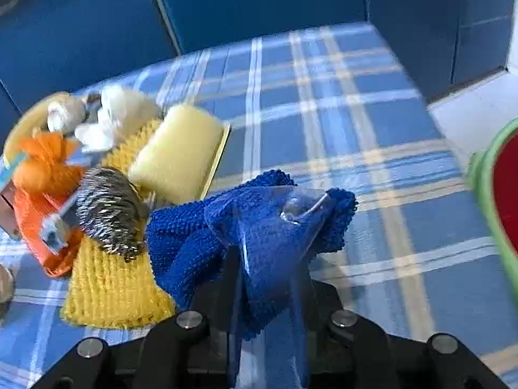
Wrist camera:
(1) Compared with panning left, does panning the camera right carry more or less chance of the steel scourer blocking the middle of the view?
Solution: Less
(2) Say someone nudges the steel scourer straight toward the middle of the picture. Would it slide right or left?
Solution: Right
